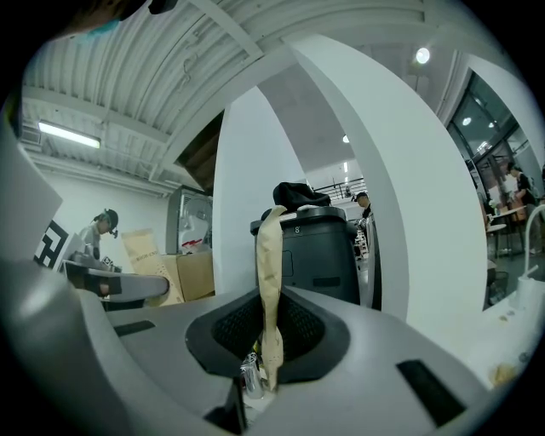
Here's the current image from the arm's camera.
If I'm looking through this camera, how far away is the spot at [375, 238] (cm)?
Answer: about 67.9 centimetres
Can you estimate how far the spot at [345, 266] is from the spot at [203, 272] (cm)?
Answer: about 77.2 centimetres
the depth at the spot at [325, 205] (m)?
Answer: about 0.766 metres
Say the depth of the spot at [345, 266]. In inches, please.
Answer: about 19.5 inches
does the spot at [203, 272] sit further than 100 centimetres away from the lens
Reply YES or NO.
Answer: NO
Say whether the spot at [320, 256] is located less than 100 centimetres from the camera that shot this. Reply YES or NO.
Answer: YES
